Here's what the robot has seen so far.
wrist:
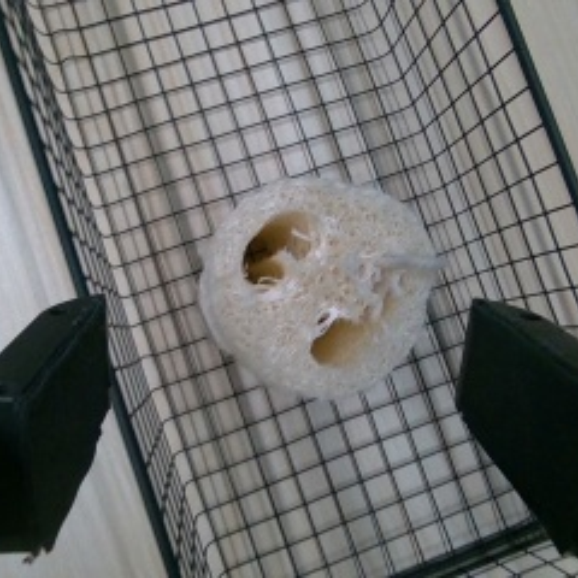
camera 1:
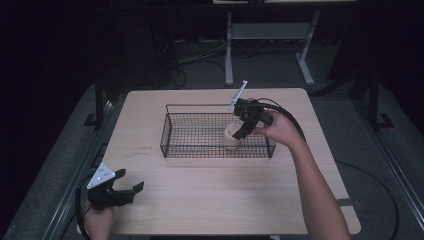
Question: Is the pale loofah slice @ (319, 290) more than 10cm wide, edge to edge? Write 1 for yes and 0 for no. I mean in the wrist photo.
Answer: 0

